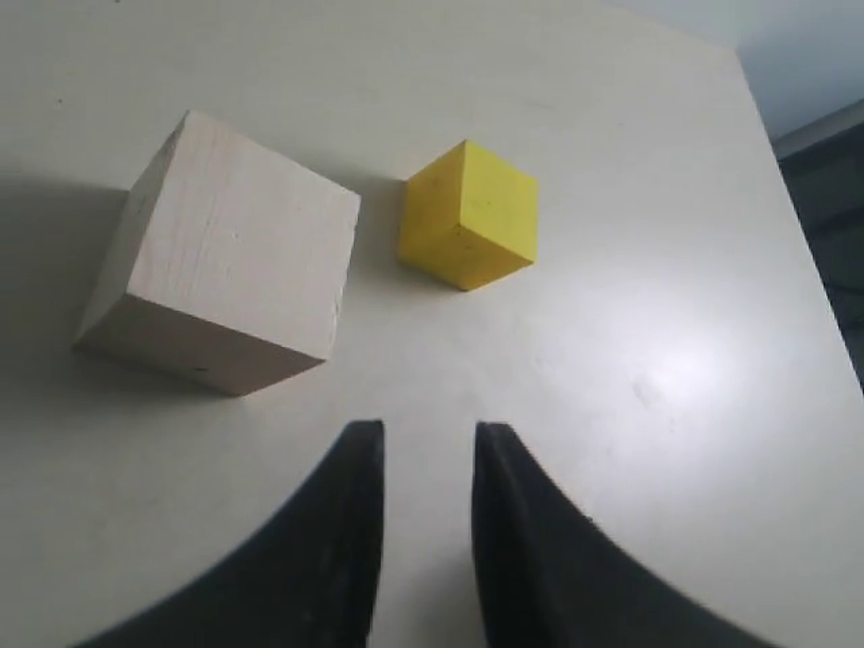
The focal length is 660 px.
<question>Suppose a fan blew on the smallest bare wood cube at (218, 293) from the side that faces the centre of the picture. Which way would it get pushed, right or left?
A: left
B: right</question>
<answer>A</answer>
<question>To push the yellow cube at (469, 219) toward the smallest bare wood cube at (218, 293), which side of the yellow cube at (469, 219) does my hand go on, right or left, from the camera's view?
A: right
B: left</question>
<answer>A</answer>
<question>In a depth image where larger numbers mean farther from the camera, which would have the smaller value, the smallest bare wood cube at (218, 293) or the yellow cube at (469, 219)?
A: the smallest bare wood cube
B: the yellow cube</question>
<answer>A</answer>
